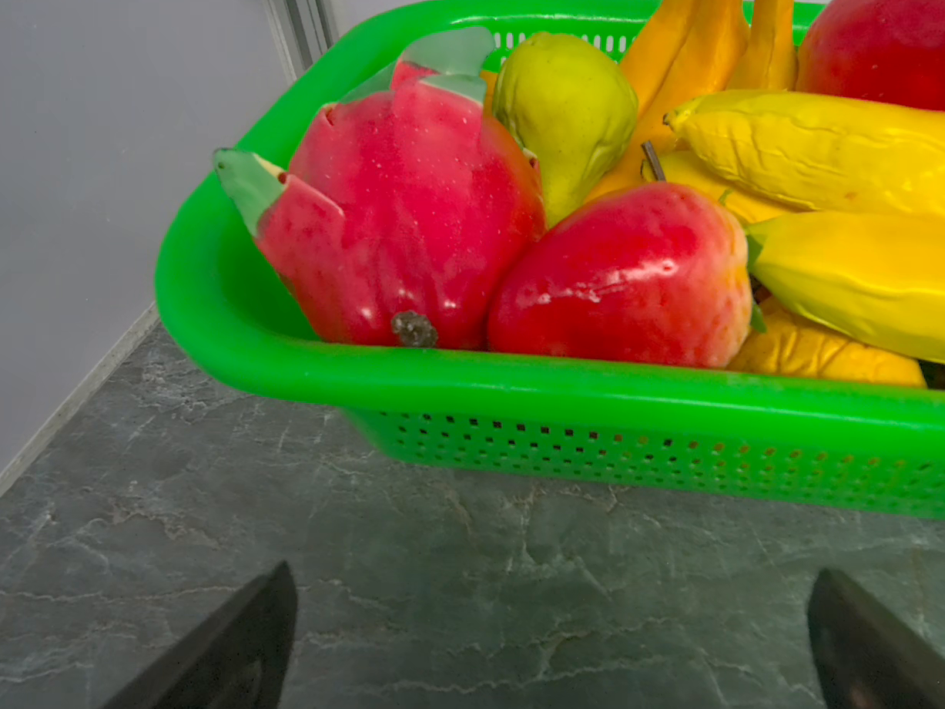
A bar sliding in from the right side of the image would reach which one last, the dragon fruit seen at (398, 218) or the red fruit seen at (916, 38)?
Answer:
The dragon fruit
With the camera looking straight north, which compass direction, east or west, leads from the red fruit seen at (916, 38) toward the dragon fruit seen at (398, 218)?
Answer:
West
If the left half of the photo were blacked out, could you still see the part of the green basket seen at (922, 453)?
Answer:
Yes
